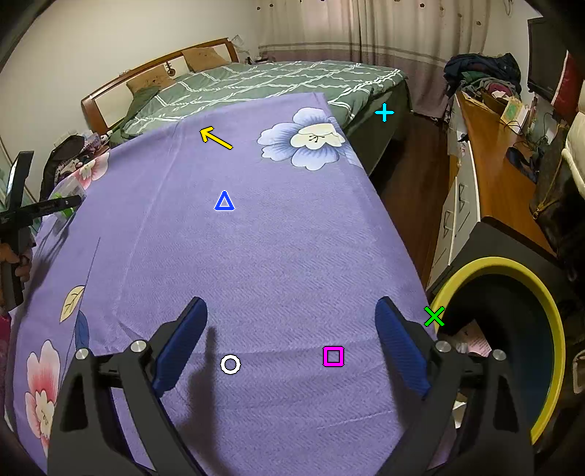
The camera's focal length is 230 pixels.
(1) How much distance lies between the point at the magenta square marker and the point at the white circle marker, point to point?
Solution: approx 56 millimetres
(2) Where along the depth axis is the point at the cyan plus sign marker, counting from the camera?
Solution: 981 millimetres, roughly.
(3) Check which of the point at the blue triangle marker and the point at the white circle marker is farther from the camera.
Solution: The point at the blue triangle marker is further.
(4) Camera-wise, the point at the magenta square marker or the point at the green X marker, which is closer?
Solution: The closer one is the point at the magenta square marker.
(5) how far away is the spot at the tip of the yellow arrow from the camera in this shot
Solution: Approximately 290 millimetres.
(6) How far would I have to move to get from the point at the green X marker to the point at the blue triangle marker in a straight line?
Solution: Looks like 204 millimetres.
